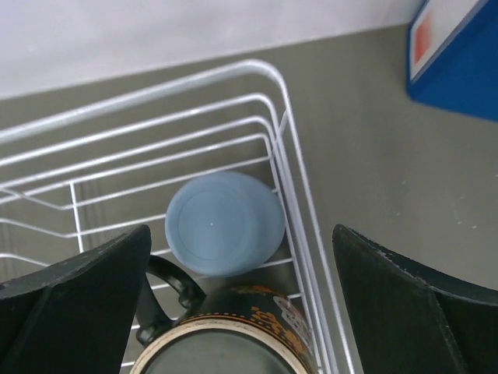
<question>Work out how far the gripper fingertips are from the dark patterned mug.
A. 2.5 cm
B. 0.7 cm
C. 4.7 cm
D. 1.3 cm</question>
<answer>C</answer>
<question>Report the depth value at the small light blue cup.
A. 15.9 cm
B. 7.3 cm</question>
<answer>A</answer>
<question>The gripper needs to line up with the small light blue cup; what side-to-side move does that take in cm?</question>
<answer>left: 0.8 cm</answer>
